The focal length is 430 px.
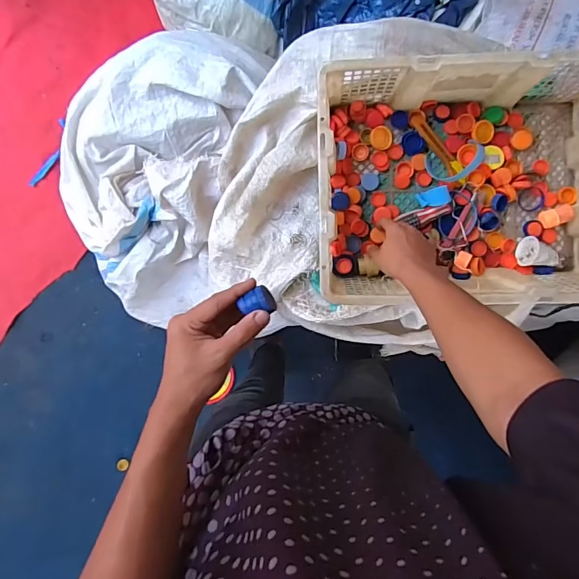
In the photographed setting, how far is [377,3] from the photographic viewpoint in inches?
41.51

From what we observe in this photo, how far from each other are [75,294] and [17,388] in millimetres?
331

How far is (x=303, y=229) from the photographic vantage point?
2.513 ft

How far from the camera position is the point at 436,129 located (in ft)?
2.42

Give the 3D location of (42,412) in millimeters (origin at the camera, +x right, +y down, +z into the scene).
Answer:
(-767, 371, 1409)

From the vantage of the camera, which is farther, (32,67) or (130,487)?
(32,67)

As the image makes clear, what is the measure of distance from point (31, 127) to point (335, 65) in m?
1.09

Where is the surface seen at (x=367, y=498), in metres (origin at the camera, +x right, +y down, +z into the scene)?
(0.066, 0.172, 0.379)

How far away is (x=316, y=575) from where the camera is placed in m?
0.29

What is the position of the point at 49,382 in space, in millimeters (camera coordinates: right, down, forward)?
(-747, 277, 1399)

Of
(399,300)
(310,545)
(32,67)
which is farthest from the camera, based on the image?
(32,67)

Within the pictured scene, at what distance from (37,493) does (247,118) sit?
4.559 feet

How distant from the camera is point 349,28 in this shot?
0.69 meters

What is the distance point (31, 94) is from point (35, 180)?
0.885ft

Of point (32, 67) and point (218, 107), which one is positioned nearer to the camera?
point (218, 107)

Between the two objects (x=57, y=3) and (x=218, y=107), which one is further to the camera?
(x=57, y=3)

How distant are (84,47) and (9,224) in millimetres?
590

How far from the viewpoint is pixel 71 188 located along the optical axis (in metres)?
1.00

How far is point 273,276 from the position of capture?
761mm

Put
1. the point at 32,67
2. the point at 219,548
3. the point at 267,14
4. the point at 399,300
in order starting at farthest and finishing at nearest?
the point at 32,67 > the point at 267,14 > the point at 399,300 > the point at 219,548

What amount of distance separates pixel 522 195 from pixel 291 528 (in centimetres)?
67.7

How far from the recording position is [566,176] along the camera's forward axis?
0.74m

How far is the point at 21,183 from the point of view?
49.92 inches
